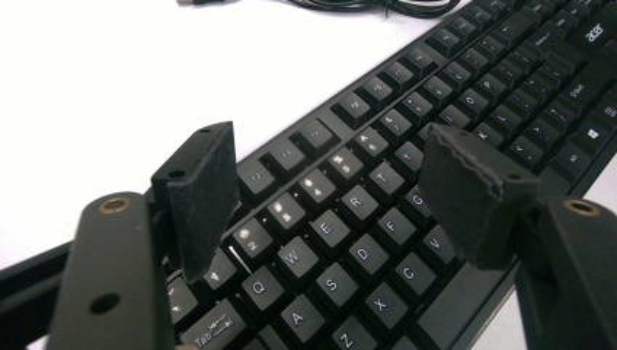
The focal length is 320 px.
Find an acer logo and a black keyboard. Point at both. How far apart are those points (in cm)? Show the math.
Acer logo: at (592, 35), depth ~ 21.7 cm
Black keyboard: at (336, 273), depth ~ 13.1 cm
Offset across the image ~ 23.0 cm
Depth offset = 21.7 - 13.1 = 8.6 cm
Straight-line distance = sqrt(offset across the image**2 + depth offset**2) = sqrt(23.0**2 + 8.6**2) = 24.6 cm
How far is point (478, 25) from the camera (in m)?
0.208
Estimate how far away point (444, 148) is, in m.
0.094
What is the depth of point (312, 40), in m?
0.225
